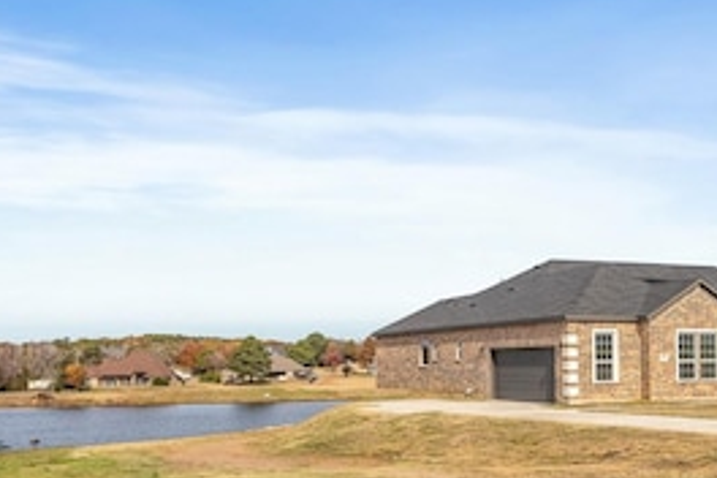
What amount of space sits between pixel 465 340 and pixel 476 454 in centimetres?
1735

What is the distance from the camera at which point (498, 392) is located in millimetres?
37771

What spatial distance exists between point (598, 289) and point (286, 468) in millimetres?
18708

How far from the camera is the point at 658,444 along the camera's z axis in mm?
19679

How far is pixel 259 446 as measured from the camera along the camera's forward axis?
28595mm

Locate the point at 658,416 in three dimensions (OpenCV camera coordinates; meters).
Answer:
(8.93, 5.30, 26.13)

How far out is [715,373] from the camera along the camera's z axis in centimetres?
3419

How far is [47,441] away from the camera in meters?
54.2

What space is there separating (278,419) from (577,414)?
3220 centimetres

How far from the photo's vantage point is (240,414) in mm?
68452

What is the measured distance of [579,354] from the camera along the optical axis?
108 feet

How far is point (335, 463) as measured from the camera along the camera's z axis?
911 inches

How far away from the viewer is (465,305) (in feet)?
147

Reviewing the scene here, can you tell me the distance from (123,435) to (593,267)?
28403 millimetres

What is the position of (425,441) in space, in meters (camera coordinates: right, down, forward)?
(1.94, 5.85, 25.91)

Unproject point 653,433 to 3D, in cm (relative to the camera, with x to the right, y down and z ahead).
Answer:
(701, 462, 2086)
